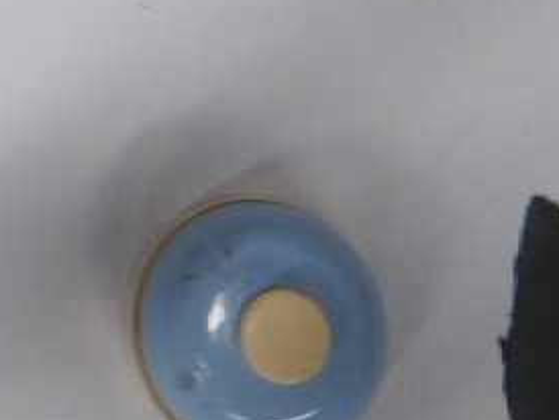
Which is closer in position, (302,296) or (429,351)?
(302,296)

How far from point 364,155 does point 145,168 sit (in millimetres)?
56

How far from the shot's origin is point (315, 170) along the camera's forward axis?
26.0cm

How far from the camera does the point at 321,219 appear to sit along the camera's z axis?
0.853 ft

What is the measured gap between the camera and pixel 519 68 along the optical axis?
0.900 ft

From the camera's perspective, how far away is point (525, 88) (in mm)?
275

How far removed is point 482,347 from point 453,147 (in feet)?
0.164

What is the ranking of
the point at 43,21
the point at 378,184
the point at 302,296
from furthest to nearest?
the point at 378,184 → the point at 43,21 → the point at 302,296

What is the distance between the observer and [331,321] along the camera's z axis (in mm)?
220

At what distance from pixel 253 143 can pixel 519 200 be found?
70 millimetres

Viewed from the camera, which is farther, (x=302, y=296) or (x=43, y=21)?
(x=43, y=21)

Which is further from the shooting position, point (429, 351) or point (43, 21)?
point (429, 351)

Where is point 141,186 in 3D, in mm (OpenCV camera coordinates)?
(-34, -5, 250)

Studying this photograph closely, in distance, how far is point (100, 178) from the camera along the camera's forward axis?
24.7cm

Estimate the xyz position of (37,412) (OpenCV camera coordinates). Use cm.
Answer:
(-5.7, 4.8, 24.4)

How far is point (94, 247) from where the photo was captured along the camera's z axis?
0.247m

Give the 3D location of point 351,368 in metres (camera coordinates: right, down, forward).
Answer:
(0.015, 0.033, 0.223)

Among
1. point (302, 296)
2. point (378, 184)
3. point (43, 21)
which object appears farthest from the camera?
point (378, 184)

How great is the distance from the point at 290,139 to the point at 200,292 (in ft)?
0.186

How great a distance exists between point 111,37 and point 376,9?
0.070 meters

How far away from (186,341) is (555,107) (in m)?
0.122

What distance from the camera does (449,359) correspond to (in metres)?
0.266

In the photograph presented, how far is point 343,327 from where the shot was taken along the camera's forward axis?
22.3 centimetres
